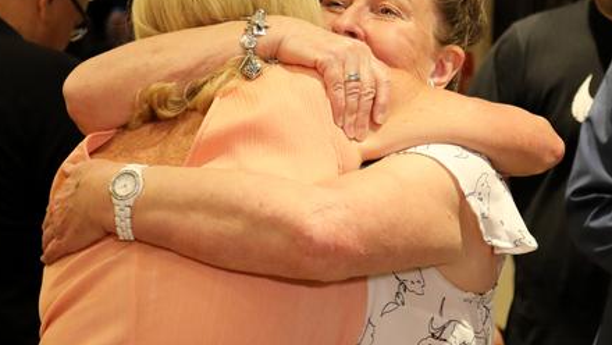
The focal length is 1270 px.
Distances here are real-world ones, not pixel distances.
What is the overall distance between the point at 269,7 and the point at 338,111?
0.20 m

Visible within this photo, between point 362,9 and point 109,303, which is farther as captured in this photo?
point 362,9

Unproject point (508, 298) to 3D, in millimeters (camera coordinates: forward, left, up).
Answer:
(4909, -782, -486)

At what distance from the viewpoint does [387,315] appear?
1.79 meters

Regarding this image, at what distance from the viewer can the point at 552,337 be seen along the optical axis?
345 cm

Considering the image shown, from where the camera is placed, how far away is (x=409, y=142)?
71.9 inches

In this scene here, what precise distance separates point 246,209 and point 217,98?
0.19 metres

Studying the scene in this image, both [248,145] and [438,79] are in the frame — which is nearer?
[248,145]

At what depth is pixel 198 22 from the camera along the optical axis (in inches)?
73.7

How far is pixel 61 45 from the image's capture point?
343 cm

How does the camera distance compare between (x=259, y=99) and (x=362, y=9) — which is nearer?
(x=259, y=99)

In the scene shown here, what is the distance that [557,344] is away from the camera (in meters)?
3.44

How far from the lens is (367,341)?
1.77 meters

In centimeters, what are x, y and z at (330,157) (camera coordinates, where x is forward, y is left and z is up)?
(172, -3, 2)

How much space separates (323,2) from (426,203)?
622mm

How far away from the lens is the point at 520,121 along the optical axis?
1.99 m

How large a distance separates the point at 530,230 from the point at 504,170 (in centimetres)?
159

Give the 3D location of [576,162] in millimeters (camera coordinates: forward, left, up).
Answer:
(2974, -634, 24)

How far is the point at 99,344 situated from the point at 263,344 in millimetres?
217

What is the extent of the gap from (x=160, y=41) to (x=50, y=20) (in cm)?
157

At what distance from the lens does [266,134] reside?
5.55ft
